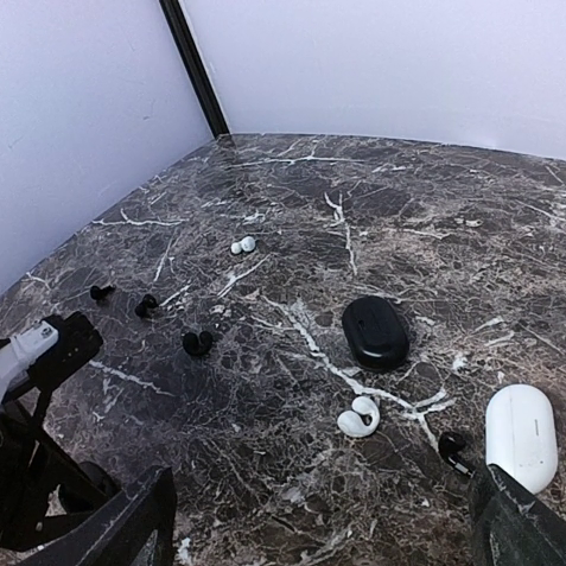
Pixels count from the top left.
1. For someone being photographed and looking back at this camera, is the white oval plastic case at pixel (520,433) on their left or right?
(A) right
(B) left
B
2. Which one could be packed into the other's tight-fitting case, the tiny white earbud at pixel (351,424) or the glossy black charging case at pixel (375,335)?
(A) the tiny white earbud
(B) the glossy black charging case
A
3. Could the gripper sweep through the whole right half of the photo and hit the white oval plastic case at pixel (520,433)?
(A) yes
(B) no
A
